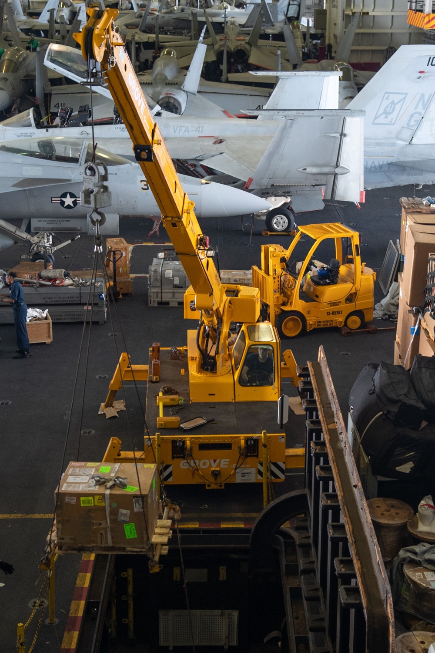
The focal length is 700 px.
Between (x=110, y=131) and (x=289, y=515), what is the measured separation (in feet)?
54.5

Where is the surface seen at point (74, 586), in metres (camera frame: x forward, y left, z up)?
(7.27, 1.49, -2.71)

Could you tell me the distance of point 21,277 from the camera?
14.8 metres

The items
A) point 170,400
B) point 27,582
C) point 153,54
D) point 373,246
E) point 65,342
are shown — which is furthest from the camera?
point 153,54

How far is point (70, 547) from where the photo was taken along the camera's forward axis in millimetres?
6094

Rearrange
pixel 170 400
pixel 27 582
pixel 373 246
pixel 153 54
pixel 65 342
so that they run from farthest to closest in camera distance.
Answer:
pixel 153 54, pixel 373 246, pixel 65 342, pixel 170 400, pixel 27 582

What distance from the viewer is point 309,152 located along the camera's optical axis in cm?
1808

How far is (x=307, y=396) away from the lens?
648cm

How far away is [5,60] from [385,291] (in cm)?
2207

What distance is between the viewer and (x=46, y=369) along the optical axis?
40.1 feet

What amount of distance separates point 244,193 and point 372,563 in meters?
15.1

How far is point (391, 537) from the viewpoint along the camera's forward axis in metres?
5.07

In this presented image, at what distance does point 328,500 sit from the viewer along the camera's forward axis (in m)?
4.61

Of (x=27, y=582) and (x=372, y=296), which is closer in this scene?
(x=27, y=582)

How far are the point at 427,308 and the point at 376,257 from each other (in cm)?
897

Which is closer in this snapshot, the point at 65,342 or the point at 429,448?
the point at 429,448

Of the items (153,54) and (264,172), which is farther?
(153,54)

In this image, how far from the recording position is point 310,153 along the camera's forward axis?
59.4 feet

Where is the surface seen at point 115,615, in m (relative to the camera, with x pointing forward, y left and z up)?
(7.03, 1.03, -2.91)

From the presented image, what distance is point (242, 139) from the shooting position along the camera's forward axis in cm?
2042

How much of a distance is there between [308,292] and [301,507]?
7.47 metres

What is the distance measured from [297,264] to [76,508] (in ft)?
29.9

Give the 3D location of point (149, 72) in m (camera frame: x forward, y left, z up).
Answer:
(29.03, 2.83, 10.57)
